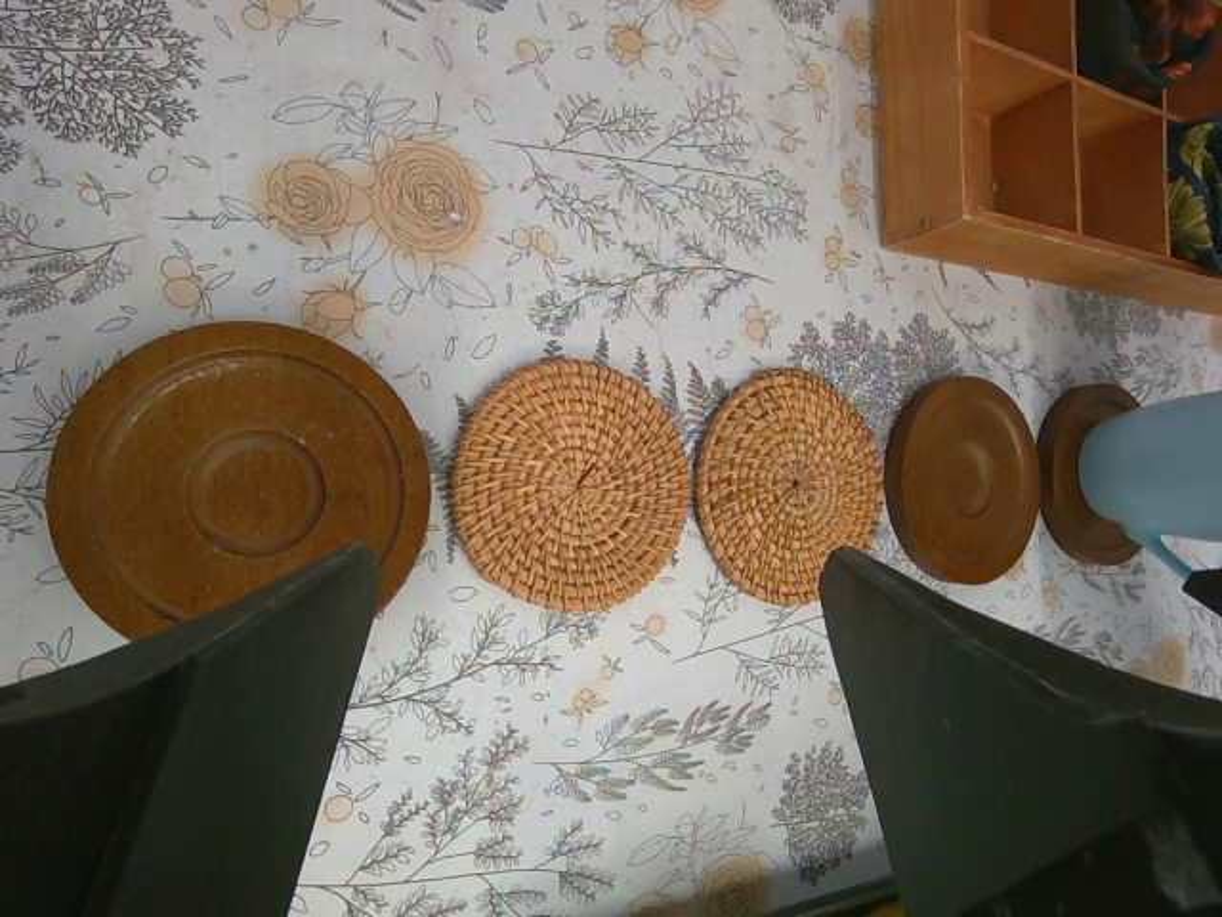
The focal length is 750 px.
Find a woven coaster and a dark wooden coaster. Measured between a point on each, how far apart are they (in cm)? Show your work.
Woven coaster: pixel (569, 486), depth: about 28.6 cm
Dark wooden coaster: pixel (961, 447), depth: about 38.7 cm
Difference across the image: about 19.9 cm
Depth difference = 38.7 - 28.6 = 10.1 cm
Total distance = sqrt(difference across the image^2 + depth difference^2) = sqrt(19.9^2 + 10.1^2) = 22.3 cm
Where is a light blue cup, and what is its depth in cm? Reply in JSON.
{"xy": [1152, 459], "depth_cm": 39.0}
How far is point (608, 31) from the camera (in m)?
0.308
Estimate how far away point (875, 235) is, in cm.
37.4
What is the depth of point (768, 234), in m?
0.343
